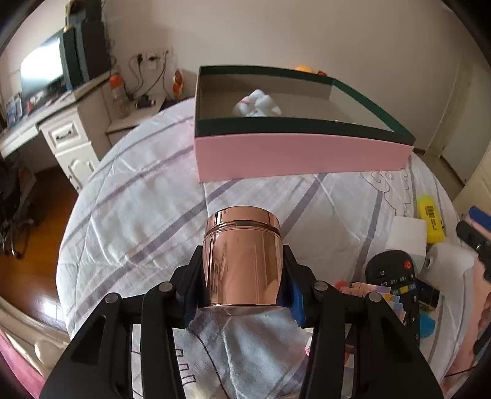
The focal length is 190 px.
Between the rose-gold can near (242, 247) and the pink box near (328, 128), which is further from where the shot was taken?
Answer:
The pink box.
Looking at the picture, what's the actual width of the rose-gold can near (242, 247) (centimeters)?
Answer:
4.1 cm.
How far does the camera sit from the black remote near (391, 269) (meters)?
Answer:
0.089 m.
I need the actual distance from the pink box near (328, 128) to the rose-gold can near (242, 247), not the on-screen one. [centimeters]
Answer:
12.4 cm.
